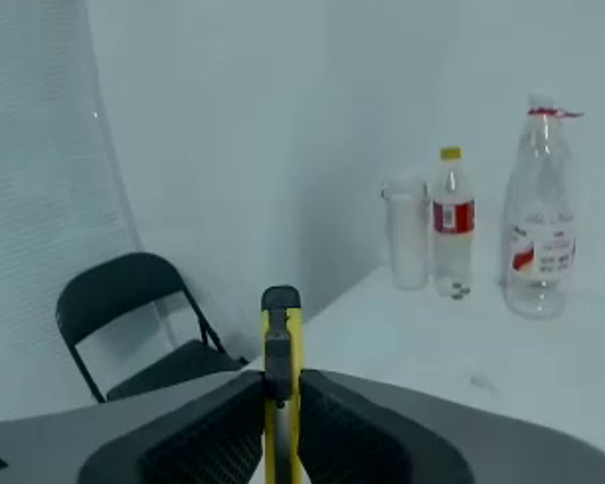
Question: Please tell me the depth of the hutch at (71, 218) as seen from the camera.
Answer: The camera can't see the hutch from here.

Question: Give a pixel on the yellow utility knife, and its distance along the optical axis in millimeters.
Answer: (281, 425), 101 millimeters

